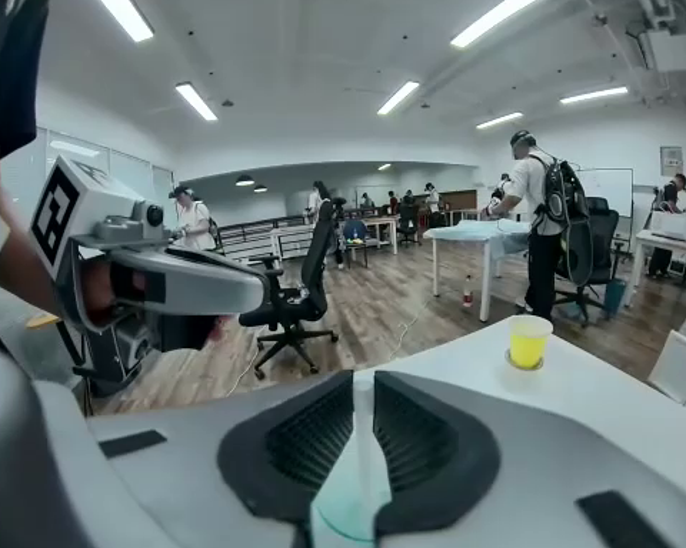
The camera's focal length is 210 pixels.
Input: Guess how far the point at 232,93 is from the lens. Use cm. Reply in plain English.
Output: From where the picture was taken, the point at 232,93 is about 314.9 cm away.
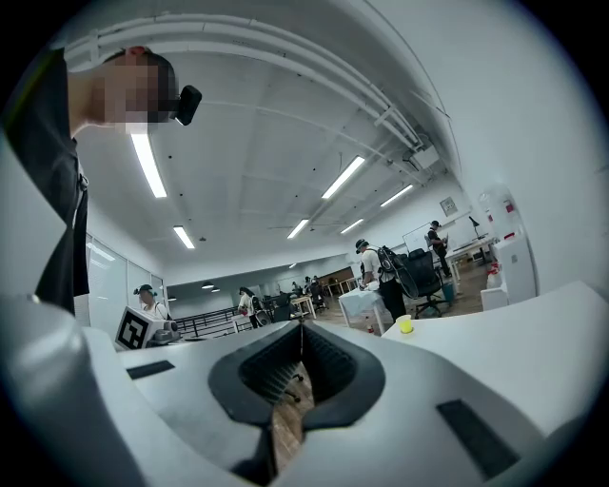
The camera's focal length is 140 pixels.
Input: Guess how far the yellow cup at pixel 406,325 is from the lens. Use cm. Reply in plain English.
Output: From where the picture was taken, the yellow cup at pixel 406,325 is about 52.8 cm away.
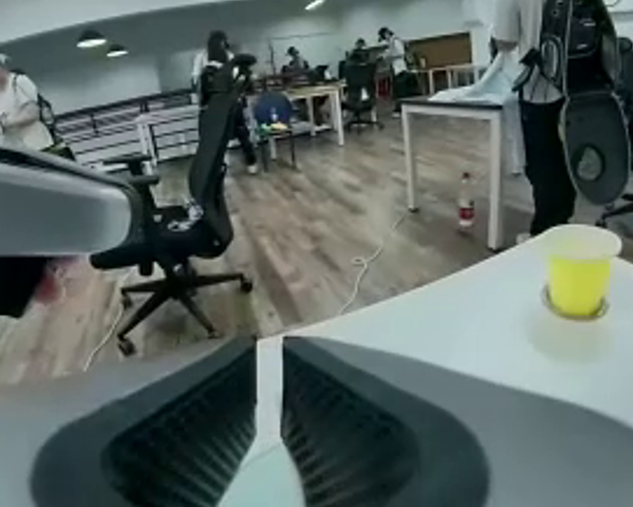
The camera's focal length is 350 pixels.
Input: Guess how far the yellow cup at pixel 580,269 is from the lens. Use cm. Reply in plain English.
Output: From where the picture was taken, the yellow cup at pixel 580,269 is about 29.0 cm away.
